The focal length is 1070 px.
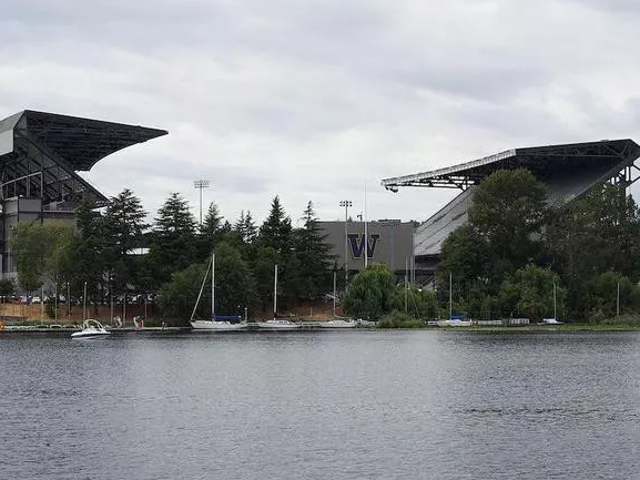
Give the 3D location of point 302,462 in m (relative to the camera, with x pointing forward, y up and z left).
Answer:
(32.79, -6.87, 0.55)

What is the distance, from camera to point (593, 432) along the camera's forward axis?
39.4m

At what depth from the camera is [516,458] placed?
110 ft

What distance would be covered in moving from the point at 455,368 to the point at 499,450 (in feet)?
118

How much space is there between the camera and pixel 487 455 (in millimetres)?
34017

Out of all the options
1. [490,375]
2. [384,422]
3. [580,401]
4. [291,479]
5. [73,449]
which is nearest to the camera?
[291,479]

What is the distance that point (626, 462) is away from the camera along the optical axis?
3283 centimetres

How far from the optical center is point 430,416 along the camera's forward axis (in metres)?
44.6

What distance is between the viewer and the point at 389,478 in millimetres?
30074

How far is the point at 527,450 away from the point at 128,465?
1293 centimetres

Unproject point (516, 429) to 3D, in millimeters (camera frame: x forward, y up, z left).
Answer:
(40059, -7132, -7377)

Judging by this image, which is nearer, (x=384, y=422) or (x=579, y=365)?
(x=384, y=422)

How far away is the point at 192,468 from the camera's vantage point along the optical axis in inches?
1252

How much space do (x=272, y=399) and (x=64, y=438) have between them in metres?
15.0

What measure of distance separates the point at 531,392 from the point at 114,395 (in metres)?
21.3

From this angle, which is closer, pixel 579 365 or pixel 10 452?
pixel 10 452

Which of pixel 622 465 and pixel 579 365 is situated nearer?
pixel 622 465

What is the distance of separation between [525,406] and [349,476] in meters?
19.6

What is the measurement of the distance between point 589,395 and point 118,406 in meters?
23.1

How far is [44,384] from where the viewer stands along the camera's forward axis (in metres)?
61.1

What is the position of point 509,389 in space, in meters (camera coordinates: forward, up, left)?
(56.03, -7.87, -9.96)

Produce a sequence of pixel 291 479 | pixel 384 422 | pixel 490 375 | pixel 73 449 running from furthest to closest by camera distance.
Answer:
pixel 490 375, pixel 384 422, pixel 73 449, pixel 291 479

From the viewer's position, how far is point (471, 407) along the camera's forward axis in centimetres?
4774
